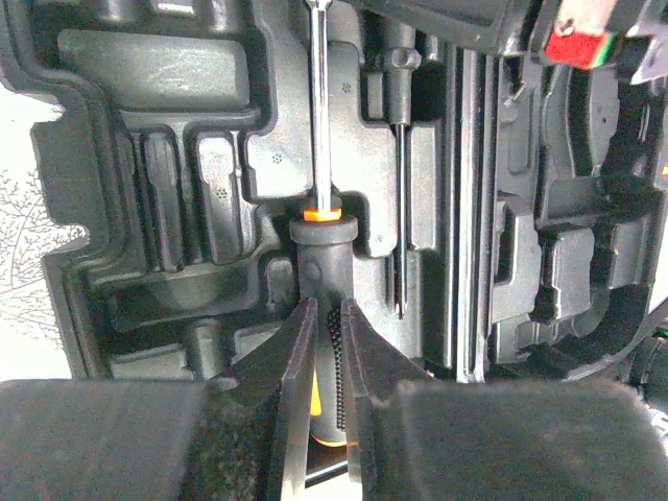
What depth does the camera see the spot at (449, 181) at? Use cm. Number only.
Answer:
16.9
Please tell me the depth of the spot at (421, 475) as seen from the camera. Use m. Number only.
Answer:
0.031
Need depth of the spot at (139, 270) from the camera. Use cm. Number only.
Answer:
12.2
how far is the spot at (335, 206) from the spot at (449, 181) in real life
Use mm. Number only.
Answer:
55
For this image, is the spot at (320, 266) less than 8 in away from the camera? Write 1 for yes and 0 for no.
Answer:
1
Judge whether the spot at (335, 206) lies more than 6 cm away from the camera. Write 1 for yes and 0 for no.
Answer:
1
